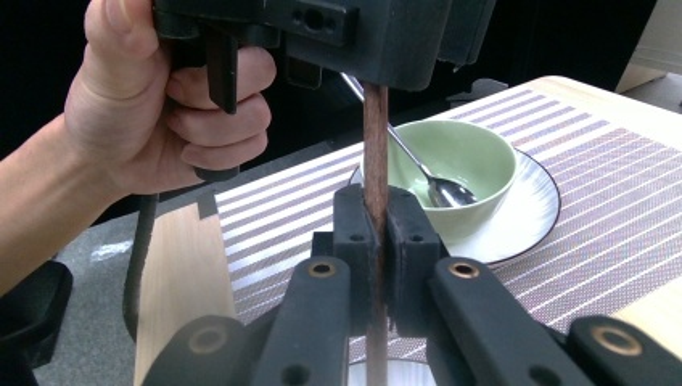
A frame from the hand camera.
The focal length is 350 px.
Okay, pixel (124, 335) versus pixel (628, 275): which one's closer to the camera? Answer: Pixel (628, 275)
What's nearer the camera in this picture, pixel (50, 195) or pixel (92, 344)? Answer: Pixel (50, 195)
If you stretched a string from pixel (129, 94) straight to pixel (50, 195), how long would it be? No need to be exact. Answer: 10 cm
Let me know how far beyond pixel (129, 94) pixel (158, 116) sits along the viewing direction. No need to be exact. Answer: 3 cm
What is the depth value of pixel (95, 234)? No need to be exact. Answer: 144 cm
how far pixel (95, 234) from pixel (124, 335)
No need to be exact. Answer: 60 cm
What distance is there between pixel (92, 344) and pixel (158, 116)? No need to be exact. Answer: 119 cm
